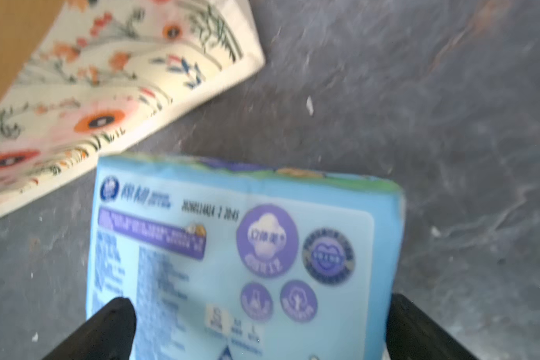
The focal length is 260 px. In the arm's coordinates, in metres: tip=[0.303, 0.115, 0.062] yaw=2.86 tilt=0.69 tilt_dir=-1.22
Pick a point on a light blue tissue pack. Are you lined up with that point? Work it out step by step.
Light blue tissue pack: at (251, 257)
Where the gripper would land if lowered vertically: (259, 309)
Gap right in the picture ≈ 0.000 m
Gap up in the picture ≈ 0.020 m
Picture right, in the arm's axes = (cos(yaw), sin(yaw)) = (cos(2.86), sin(2.86)) = (-0.961, 0.278)
Picture up, in the arm's axes = (-sin(yaw), cos(yaw)) = (-0.278, -0.961)
Move = gap right × picture right + gap up × picture up = 0.000 × (-0.961, 0.278) + 0.020 × (-0.278, -0.961) = (-0.006, -0.019) m
Goal = tip + move = (0.303, 0.115) + (-0.006, -0.019) = (0.297, 0.096) m
Length of the move = √((-0.006)² + (-0.019)²) = 0.01992 m
Lined up (within 0.02 m)? 0.01992 < 0.02, so yes
